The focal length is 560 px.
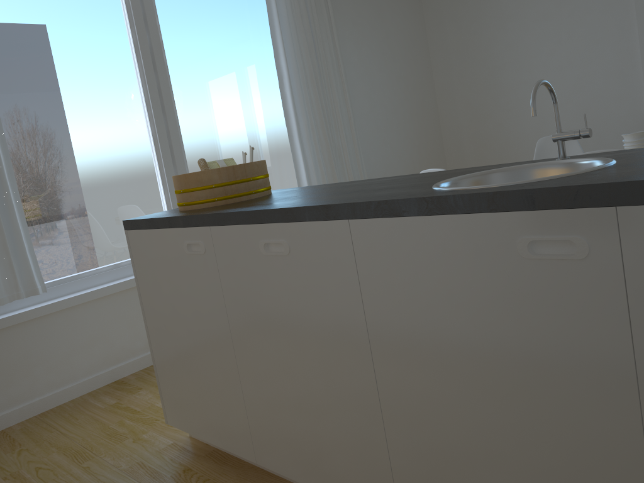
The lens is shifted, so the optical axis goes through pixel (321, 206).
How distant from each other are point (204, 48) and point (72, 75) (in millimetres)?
960

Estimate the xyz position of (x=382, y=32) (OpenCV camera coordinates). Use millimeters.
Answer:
(549, -1589, 5084)

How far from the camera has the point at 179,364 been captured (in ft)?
6.86

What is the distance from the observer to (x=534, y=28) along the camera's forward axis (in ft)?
15.9

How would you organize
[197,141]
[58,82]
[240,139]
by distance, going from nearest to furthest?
[58,82], [197,141], [240,139]

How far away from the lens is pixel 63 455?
7.80 ft

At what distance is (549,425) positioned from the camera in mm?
1080

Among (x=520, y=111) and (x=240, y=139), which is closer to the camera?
(x=240, y=139)

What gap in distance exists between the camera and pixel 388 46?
16.9 ft

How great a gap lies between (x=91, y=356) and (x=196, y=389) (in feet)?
4.42

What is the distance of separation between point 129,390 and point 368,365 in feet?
6.74

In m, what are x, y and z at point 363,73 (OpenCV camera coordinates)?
(0.36, -1.16, 4.87)

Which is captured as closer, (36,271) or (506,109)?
(36,271)

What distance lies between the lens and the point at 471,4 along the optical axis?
205 inches

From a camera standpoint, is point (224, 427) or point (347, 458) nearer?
point (347, 458)

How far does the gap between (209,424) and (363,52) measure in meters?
3.66

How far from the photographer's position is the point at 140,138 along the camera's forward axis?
347 centimetres

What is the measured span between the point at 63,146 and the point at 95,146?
18 cm

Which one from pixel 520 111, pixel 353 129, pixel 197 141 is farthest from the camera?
pixel 520 111

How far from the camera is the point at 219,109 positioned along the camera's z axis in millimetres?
3897

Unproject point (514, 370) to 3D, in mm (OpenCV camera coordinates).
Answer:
(384, 327, 1111)

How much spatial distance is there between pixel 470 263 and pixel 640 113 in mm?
4056

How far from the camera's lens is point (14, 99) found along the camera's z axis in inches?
117
